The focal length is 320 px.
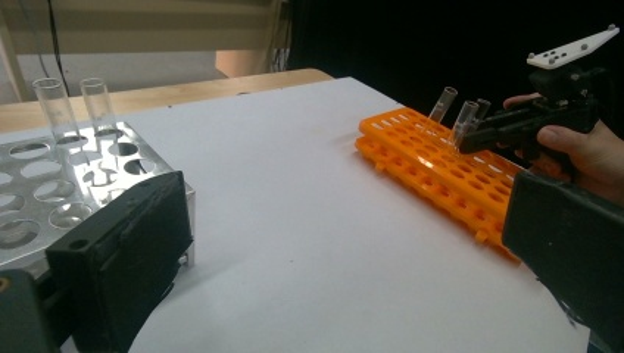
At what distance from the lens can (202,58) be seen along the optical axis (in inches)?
96.92

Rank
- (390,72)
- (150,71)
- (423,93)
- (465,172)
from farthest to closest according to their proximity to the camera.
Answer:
(150,71) > (390,72) > (423,93) > (465,172)

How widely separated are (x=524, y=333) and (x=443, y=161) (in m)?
0.183

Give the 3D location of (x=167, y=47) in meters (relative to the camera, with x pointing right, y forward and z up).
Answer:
(-0.705, 1.548, 0.627)

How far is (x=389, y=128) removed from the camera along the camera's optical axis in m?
0.408

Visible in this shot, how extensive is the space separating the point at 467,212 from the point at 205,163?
11.36 inches

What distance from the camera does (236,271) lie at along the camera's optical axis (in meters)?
0.251

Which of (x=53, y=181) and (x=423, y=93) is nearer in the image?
(x=53, y=181)

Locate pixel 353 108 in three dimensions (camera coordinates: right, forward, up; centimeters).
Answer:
(7.4, 55.9, 11.9)

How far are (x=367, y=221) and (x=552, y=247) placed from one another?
0.849 ft

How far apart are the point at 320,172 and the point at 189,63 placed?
227.3 cm

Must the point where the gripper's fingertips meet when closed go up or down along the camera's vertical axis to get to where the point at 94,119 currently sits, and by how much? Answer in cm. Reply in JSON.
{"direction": "up", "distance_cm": 4.1}

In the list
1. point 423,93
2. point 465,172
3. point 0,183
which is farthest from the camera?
point 423,93

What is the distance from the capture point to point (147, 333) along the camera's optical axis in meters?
0.200

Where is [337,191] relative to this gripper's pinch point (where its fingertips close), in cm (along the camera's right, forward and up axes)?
(1.9, 25.0, -1.6)

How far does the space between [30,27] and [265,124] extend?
1.298 metres

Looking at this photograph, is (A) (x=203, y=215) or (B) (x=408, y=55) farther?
(B) (x=408, y=55)

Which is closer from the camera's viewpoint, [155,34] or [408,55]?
[408,55]

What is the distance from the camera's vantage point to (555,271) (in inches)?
2.92

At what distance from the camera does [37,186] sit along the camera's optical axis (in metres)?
0.181

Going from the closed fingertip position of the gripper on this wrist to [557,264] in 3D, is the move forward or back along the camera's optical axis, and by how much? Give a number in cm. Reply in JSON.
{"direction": "back", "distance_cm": 3.8}

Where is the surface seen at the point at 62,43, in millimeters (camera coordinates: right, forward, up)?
(-984, 1250, 526)

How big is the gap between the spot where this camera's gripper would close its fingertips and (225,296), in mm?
165

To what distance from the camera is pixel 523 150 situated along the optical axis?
0.362 metres

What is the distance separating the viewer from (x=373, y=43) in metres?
1.349

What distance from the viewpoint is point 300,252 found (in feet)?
0.922

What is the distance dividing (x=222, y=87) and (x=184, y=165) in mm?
265
